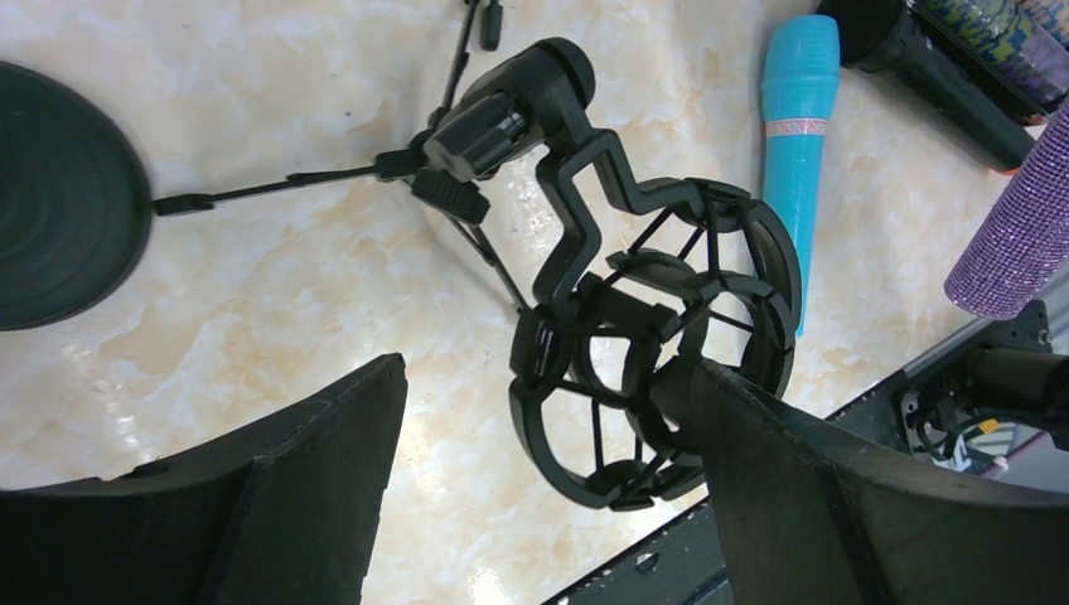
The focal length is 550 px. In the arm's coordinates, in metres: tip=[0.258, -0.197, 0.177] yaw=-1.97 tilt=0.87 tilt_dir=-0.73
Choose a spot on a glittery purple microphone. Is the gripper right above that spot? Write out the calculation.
Glittery purple microphone: pixel (1015, 255)
Going straight down, the gripper lands at: (543, 373)
Error right in the image ≈ 0.259 m
Error up in the image ≈ 0.037 m
Image right, in the arm's axes = (cos(yaw), sin(yaw)) = (cos(-1.97), sin(-1.97)) = (-0.389, -0.921)
Image up, in the arm's axes = (-sin(yaw), cos(yaw)) = (0.921, -0.389)
Move = error right × image right + error up × image up = 0.259 × (-0.389, -0.921) + 0.037 × (0.921, -0.389) = (-0.067, -0.253) m
New position = tip + move = (0.258, -0.197) + (-0.067, -0.253) = (0.191, -0.450) m
Length of the move = √((-0.067)² + (-0.253)²) = 0.262 m
Lined up (within 0.02 m)? 0.262 ≥ 0.02, so no
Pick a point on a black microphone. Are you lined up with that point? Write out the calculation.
Black microphone: pixel (885, 47)
Going straight down, the gripper lands at: (543, 373)
Error right in the image ≈ 0.278 m
Error up in the image ≈ 0.172 m
Image right, in the arm's axes = (cos(yaw), sin(yaw)) = (cos(-1.97), sin(-1.97)) = (-0.389, -0.921)
Image up, in the arm's axes = (-sin(yaw), cos(yaw)) = (0.921, -0.389)
Move = error right × image right + error up × image up = 0.278 × (-0.389, -0.921) + 0.172 × (0.921, -0.389) = (0.050, -0.323) m
New position = tip + move = (0.258, -0.197) + (0.050, -0.323) = (0.308, -0.520) m
Length of the move = √(0.050² + (-0.323)²) = 0.327 m
Lined up (within 0.02 m)? 0.327 ≥ 0.02, so no
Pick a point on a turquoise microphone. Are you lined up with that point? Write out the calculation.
Turquoise microphone: pixel (799, 85)
Going straight down, the gripper lands at: (543, 373)
Error right in the image ≈ 0.215 m
Error up in the image ≈ 0.142 m
Image right, in the arm's axes = (cos(yaw), sin(yaw)) = (cos(-1.97), sin(-1.97)) = (-0.389, -0.921)
Image up, in the arm's axes = (-sin(yaw), cos(yaw)) = (0.921, -0.389)
Move = error right × image right + error up × image up = 0.215 × (-0.389, -0.921) + 0.142 × (0.921, -0.389) = (0.047, -0.253) m
New position = tip + move = (0.258, -0.197) + (0.047, -0.253) = (0.305, -0.450) m
Length of the move = √(0.047² + (-0.253)²) = 0.257 m
Lined up (within 0.02 m)? 0.257 ≥ 0.02, so no
